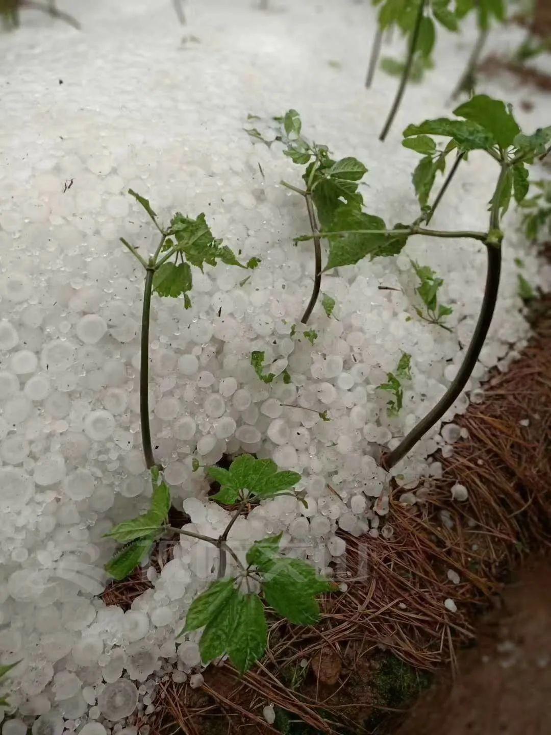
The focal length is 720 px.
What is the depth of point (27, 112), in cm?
55.8
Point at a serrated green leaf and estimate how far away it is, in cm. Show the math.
Pixel: (455, 131)
Edge pixels: (408, 125), (494, 139)
Span in the image = √((494 - 408)² + (139 - 125)²) = 87 px
True span ≈ 5.0 cm
Depth = focal length · true span / span in the image = 720 · 5.0 / 87 = 41.4 cm
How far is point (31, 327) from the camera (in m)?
0.474
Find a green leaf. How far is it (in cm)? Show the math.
Pixel: (251, 479)
Edge pixels: (211, 476), (300, 476)
Span in the image = 300 - 211 = 89 px
True span ≈ 5.3 cm
Depth = focal length · true span / span in the image = 720 · 5.3 / 89 = 42.9 cm
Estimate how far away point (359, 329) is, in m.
0.542
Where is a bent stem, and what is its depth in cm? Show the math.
Pixel: (474, 342)
Edge pixels: (390, 468), (507, 164)
Span in the image = √((507 - 390)² + (468 - 164)²) = 326 px
True span ≈ 20.2 cm
Depth = focal length · true span / span in the image = 720 · 20.2 / 326 = 44.6 cm
